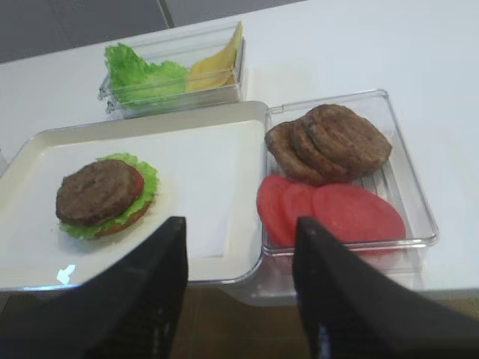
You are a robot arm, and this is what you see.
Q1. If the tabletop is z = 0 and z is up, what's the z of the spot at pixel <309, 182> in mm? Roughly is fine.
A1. About 35 millimeters.

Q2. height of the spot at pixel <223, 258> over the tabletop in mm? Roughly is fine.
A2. About 0 millimeters.

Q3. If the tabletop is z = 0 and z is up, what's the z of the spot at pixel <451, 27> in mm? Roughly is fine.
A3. About 0 millimeters.

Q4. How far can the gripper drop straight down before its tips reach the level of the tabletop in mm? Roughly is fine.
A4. About 200 millimeters.

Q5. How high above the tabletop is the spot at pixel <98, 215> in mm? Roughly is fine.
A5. About 43 millimeters.

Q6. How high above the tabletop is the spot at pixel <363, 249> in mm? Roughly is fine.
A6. About 44 millimeters.

